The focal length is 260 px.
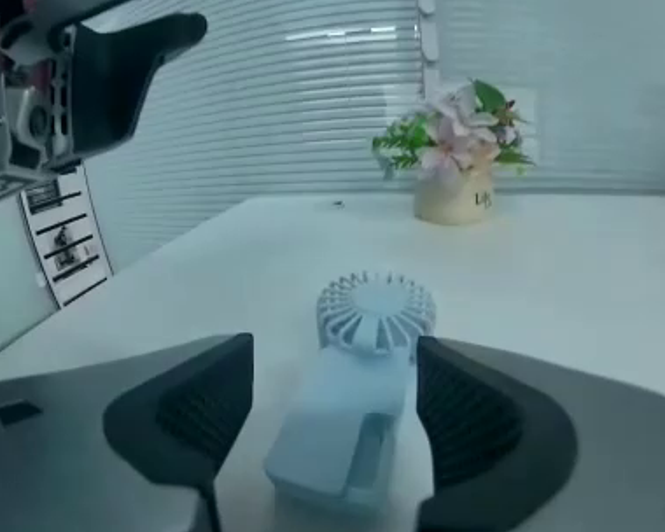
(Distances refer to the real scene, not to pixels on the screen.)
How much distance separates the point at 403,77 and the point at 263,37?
32.0 cm

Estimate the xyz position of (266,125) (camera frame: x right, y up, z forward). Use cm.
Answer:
(-14.7, 30.5, 51.2)

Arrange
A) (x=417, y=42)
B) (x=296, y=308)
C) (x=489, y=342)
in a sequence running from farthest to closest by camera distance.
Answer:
1. (x=417, y=42)
2. (x=296, y=308)
3. (x=489, y=342)

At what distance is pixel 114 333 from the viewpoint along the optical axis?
18.6 centimetres

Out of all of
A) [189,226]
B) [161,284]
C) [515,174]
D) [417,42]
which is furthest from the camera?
[189,226]

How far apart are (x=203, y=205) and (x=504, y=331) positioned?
0.67m

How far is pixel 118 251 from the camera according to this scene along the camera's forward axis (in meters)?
0.77

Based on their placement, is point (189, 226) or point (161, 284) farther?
point (189, 226)

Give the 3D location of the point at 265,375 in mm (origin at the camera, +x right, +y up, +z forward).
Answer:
(-42, -69, 162)

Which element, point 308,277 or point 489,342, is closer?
point 489,342

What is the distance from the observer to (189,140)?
55.7cm

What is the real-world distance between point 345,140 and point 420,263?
1.152ft

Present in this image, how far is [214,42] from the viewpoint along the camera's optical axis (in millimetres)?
441

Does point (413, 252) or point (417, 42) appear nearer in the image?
point (413, 252)

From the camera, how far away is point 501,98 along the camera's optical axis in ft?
0.86

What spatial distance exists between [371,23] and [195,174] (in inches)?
21.34

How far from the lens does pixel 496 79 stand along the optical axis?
15.03 inches

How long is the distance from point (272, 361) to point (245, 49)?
61.6 centimetres

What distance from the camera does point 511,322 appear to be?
17.7cm

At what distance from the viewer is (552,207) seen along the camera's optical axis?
382 mm

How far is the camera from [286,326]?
7.92 inches

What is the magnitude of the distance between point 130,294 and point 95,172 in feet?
2.55

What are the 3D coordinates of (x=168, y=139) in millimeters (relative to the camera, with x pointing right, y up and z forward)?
(-431, 313, 565)
